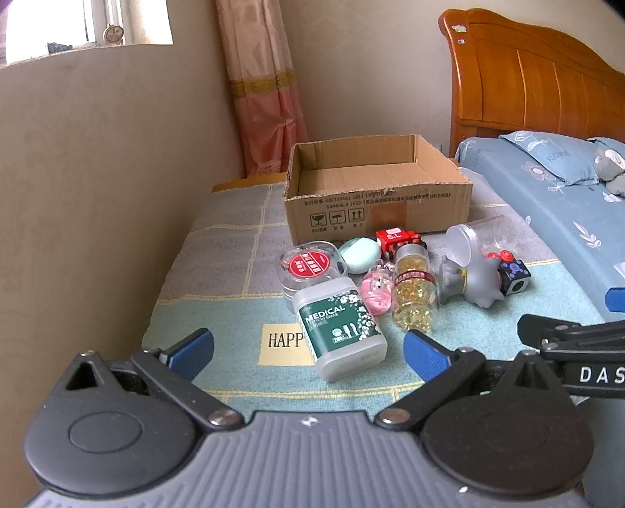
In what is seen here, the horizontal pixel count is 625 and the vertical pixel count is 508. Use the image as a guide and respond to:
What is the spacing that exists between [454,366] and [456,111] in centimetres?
129.5

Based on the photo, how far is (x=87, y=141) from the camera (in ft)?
0.933

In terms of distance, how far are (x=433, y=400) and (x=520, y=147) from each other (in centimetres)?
130.1

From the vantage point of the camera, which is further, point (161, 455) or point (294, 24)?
point (294, 24)

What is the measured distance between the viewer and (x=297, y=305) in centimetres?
27.2

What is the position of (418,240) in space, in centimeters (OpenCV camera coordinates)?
(13.3, -2.7, 33.6)

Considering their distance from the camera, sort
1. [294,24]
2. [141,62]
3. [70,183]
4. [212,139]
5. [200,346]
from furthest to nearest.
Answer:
[294,24] → [212,139] → [141,62] → [70,183] → [200,346]

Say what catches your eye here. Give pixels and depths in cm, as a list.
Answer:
- cardboard box (375, 203): 35.4 cm

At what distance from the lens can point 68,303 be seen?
0.253m

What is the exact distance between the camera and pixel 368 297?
0.293 meters

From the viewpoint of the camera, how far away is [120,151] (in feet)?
1.180

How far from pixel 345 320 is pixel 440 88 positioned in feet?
4.415

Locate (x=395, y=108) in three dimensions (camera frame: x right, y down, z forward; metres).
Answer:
(0.399, -0.717, 1.178)

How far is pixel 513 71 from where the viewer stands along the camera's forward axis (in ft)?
2.785

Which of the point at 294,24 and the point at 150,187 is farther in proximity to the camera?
the point at 294,24

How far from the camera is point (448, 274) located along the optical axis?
0.272 meters

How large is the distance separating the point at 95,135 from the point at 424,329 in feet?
1.592

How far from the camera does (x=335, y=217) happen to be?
366 millimetres
